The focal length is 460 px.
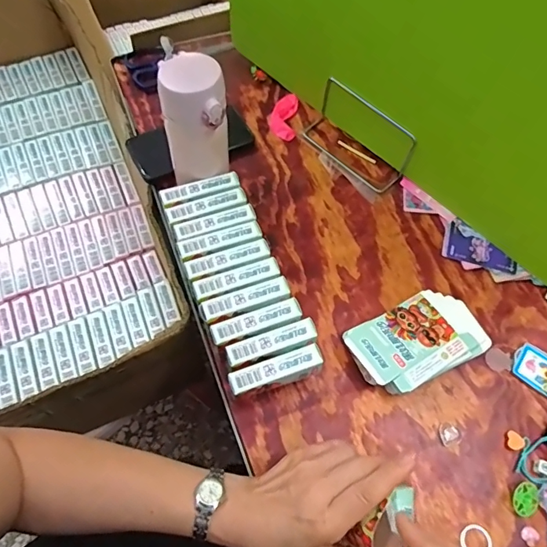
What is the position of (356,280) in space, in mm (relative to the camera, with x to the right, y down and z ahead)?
(102, 9, 568)

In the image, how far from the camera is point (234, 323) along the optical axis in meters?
0.469

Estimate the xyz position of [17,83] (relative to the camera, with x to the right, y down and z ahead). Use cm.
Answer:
(-47.5, -35.3, 85.1)

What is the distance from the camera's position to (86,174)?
783 mm

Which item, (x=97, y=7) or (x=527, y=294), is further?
(x=97, y=7)

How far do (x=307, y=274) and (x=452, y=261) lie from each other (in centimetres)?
18.8

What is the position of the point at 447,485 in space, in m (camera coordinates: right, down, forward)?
(0.175, 0.214, 0.462)

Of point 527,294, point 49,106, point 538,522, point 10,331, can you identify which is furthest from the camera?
point 49,106

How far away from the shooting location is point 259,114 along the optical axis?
687mm

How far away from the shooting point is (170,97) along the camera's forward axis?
0.455 metres

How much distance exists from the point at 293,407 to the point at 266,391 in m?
0.033

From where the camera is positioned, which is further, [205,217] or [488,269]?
[488,269]

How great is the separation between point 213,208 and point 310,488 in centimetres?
31.3

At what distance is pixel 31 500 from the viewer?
0.356 m

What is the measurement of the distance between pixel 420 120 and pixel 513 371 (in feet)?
1.167

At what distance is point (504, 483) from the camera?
46.8cm

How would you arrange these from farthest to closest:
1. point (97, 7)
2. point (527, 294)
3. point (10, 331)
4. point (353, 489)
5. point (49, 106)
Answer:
1. point (97, 7)
2. point (49, 106)
3. point (10, 331)
4. point (527, 294)
5. point (353, 489)

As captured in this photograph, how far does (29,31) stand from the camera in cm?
83.7

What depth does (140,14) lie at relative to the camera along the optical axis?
3.741 feet

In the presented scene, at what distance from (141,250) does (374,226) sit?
35.7cm

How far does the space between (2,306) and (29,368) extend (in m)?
0.162

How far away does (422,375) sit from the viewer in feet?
1.610

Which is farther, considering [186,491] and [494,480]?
[494,480]
